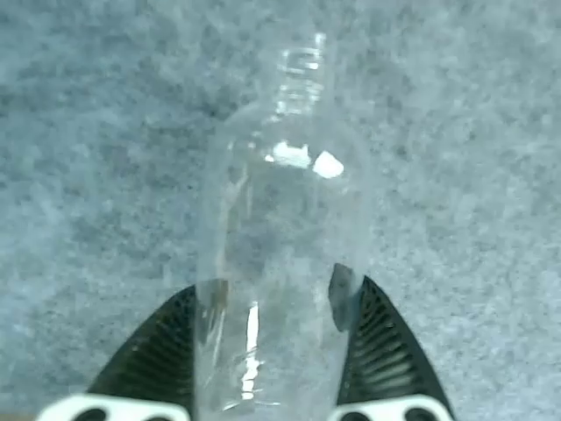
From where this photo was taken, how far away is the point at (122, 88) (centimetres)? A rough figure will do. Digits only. 10
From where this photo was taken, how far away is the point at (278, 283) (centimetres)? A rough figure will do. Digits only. 11
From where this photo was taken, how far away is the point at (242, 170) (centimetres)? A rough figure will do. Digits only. 11
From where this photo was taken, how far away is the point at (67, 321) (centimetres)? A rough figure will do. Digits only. 12
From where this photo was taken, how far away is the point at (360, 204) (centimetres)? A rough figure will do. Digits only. 12
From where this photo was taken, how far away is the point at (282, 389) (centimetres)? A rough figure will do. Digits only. 13
